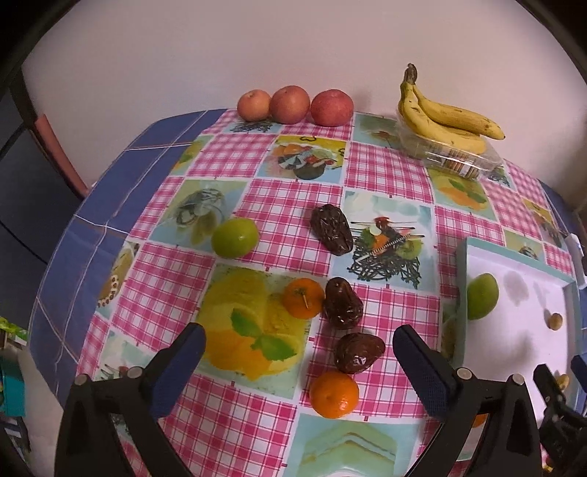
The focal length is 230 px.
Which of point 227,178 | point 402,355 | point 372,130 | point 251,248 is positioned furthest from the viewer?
point 372,130

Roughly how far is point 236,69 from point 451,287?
0.553 meters

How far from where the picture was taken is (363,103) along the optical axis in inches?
14.44

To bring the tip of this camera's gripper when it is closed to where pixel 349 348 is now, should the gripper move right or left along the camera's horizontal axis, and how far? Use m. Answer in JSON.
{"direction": "right", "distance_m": 0.040}

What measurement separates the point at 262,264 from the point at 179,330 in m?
0.112

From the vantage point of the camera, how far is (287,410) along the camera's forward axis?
0.160 m

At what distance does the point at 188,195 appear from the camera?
290 millimetres

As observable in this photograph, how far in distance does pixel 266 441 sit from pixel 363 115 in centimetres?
52.5

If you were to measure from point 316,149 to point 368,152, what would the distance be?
0.080 meters

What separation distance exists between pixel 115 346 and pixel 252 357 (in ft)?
0.579

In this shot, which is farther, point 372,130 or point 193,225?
point 372,130

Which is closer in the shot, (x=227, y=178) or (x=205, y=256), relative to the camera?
(x=205, y=256)

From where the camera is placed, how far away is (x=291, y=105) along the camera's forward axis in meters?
0.328

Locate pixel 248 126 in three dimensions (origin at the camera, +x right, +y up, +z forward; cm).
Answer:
(-9.3, 25.4, 37.4)

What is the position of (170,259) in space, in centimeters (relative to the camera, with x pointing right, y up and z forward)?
(-15.1, -0.1, 24.0)

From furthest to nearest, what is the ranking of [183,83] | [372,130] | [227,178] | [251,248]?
[183,83]
[372,130]
[227,178]
[251,248]

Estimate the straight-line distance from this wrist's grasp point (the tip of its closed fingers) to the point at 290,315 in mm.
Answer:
74

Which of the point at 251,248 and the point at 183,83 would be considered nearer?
the point at 251,248

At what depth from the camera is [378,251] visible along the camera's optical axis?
0.227m

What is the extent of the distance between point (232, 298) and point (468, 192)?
0.356m

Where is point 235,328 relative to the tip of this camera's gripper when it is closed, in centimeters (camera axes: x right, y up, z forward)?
(-5.7, -3.1, 6.8)

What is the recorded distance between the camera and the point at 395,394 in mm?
158

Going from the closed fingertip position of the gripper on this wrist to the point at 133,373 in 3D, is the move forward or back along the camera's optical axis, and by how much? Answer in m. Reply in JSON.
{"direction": "back", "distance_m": 0.070}

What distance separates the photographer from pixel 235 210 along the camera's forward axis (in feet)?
0.874

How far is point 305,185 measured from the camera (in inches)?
10.84

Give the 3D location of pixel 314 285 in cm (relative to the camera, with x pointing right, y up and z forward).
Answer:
(1.5, -2.3, 18.6)

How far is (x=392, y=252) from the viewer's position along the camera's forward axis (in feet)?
0.739
